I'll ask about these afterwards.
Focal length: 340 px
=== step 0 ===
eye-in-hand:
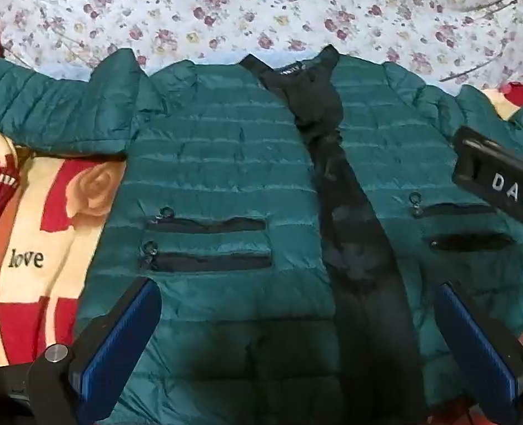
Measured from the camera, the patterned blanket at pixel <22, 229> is 13.3 inches away.
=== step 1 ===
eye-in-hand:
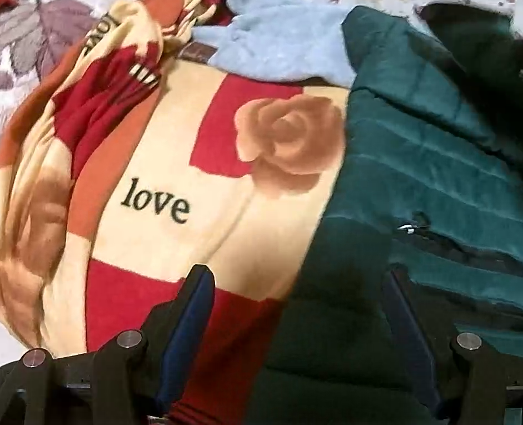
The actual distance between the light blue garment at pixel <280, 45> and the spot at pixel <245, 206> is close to 10.5 inches.
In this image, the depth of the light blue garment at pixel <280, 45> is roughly 15.6 inches.
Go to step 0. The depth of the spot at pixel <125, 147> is 15.7 inches.
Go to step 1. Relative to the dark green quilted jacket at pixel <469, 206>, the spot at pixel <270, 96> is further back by 4.4 inches.
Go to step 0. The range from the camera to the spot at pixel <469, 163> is 4.9 inches.
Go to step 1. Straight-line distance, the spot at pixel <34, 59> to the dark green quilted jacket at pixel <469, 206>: 15.7 inches.
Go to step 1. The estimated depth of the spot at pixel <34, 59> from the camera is 9.9 inches.
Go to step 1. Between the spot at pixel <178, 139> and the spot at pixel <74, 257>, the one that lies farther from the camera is the spot at pixel <178, 139>.
